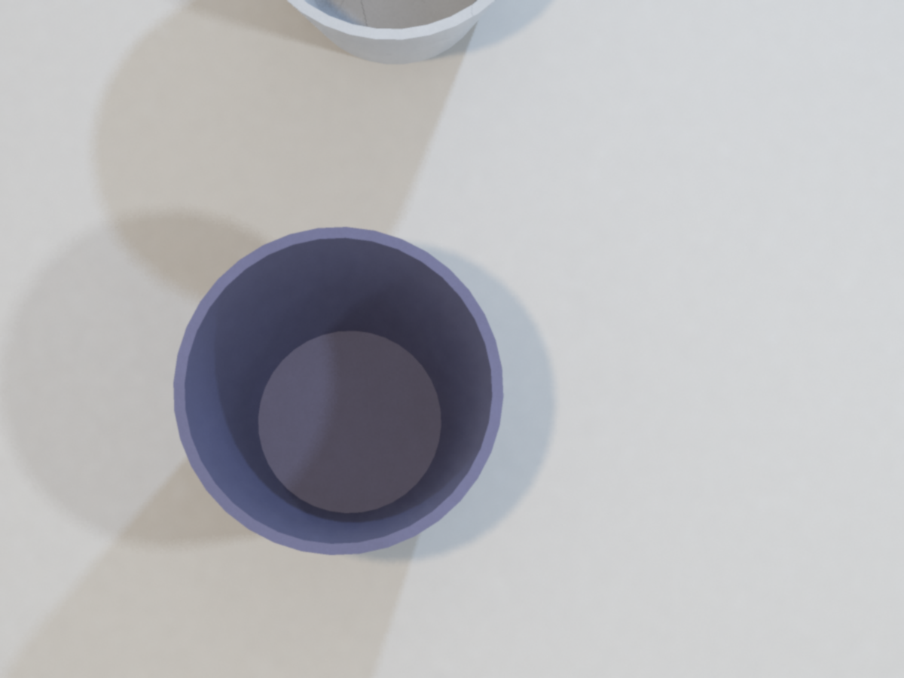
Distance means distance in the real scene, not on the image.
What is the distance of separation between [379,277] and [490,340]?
4.9 cm

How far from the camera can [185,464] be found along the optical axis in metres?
0.736

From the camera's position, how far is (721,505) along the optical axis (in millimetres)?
735

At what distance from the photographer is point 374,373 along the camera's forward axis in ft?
2.413

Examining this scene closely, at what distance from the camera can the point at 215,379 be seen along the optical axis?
0.676 meters

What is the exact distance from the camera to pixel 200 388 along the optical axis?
0.659m

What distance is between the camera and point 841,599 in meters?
0.732

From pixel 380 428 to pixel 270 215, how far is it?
0.075 m

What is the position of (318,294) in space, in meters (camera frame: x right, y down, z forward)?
(-0.039, -0.013, 0.696)

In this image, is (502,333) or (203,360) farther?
(502,333)

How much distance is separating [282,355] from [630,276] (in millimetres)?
110

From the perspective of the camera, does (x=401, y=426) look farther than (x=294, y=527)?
Yes

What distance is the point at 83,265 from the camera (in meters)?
0.743

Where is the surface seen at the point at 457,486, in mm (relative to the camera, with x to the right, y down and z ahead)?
(2, 39, 640)

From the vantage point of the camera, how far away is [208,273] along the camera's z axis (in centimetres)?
74.3

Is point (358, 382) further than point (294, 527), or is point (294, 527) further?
point (358, 382)

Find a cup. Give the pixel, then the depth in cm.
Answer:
[338,391], 73.5 cm

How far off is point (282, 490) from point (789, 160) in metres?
0.187
